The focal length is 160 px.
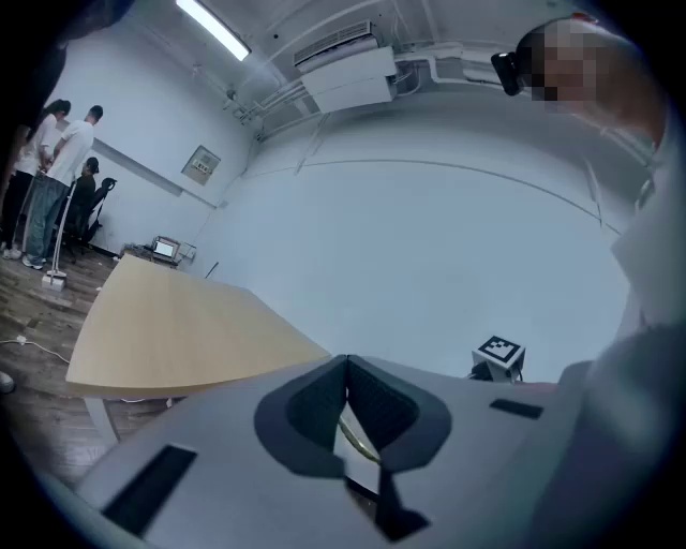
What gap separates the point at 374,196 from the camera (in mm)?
1053

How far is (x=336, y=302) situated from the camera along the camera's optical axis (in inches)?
37.97

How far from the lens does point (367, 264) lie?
944mm

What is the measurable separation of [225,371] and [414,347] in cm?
78.0

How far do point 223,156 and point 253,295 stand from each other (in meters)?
2.72

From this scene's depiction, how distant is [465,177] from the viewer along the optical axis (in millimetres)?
803

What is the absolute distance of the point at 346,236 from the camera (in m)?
1.06

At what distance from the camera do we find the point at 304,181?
4.764 feet

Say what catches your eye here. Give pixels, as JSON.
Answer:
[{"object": "table", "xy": [161, 321]}]

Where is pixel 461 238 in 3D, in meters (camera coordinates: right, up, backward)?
(0.630, 0.194, -0.746)

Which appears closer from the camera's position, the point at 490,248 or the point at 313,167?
the point at 490,248

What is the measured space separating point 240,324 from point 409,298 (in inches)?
34.19

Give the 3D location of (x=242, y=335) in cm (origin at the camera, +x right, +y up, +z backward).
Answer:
(-45.5, -27.2, -63.5)

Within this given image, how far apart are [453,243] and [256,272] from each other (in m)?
1.53

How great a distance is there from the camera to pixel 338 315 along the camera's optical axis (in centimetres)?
93.5

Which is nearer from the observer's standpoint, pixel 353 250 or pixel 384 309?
pixel 384 309

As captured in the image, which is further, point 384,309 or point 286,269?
point 286,269

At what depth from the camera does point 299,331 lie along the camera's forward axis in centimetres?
100.6
